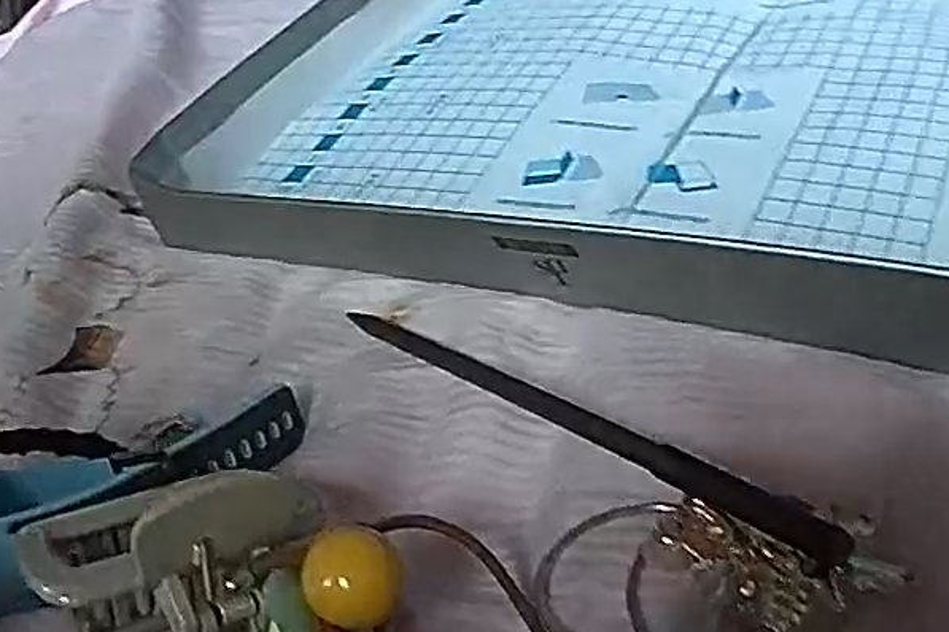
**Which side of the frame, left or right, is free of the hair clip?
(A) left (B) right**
(B) right

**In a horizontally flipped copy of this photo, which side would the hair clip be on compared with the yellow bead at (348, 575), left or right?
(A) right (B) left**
(A) right

